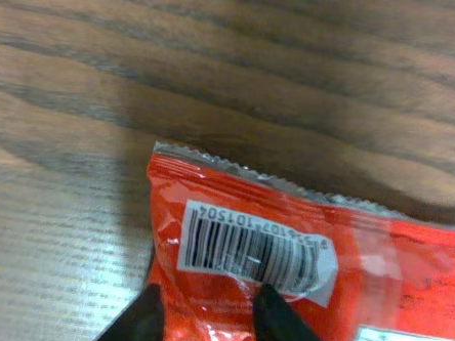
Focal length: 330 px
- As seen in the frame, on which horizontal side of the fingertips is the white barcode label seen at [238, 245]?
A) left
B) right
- B) right
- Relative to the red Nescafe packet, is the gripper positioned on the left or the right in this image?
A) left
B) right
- A) left
